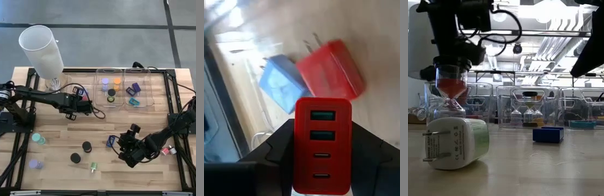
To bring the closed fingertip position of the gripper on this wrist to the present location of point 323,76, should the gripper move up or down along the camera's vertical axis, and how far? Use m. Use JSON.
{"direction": "up", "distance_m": 0.039}

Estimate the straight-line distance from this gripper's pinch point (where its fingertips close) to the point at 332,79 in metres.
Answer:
0.061

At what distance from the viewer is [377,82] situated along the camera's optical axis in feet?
0.537

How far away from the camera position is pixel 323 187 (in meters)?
0.083

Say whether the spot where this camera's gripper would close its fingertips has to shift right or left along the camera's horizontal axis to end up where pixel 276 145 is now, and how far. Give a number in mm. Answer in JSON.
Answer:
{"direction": "left", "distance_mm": 21}

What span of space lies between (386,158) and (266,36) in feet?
0.678

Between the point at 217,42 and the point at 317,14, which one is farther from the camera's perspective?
the point at 217,42

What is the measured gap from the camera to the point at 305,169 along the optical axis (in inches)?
3.28

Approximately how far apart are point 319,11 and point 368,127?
0.423 ft

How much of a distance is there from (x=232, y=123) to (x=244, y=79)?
10.3 cm

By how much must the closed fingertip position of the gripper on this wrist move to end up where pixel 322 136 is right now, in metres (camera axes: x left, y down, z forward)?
(0.001, -0.002, -0.026)

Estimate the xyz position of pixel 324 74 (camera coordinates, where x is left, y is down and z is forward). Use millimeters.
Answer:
(-20, -21, 159)

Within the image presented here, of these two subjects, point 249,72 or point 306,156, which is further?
point 249,72

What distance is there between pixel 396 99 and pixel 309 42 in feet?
0.343

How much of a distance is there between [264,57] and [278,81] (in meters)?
0.065

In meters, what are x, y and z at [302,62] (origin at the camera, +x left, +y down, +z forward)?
(0.000, -0.033, 0.168)

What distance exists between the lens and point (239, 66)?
283mm

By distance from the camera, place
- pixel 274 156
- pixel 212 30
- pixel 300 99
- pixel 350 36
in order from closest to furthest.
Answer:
pixel 274 156 < pixel 300 99 < pixel 350 36 < pixel 212 30

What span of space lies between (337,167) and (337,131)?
1.7 cm

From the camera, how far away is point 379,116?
0.573 feet

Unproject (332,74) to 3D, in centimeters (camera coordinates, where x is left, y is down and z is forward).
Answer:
(-2.7, -2.1, 15.4)

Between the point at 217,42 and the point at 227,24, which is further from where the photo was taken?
the point at 217,42

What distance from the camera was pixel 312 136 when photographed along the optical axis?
8.3 cm

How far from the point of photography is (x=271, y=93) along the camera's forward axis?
0.209m

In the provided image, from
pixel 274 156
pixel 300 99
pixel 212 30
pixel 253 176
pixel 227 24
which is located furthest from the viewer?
pixel 212 30

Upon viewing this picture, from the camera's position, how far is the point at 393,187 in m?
0.054

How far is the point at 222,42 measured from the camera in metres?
0.288
